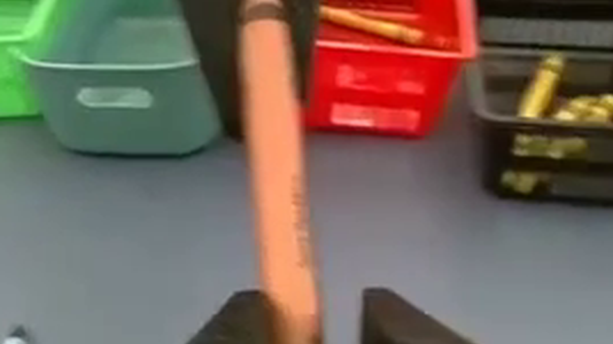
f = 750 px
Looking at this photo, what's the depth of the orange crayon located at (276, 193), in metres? Looks like 0.113 metres.
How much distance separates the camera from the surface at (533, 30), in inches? The depth is 17.2 inches.
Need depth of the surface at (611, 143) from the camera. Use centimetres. About 31.1 centimetres.
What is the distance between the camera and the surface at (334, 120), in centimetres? 37.5 centimetres, roughly.
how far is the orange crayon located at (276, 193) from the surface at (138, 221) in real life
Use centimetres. Approximately 23.5 centimetres.
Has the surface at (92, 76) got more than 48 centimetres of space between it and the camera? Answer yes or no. No.
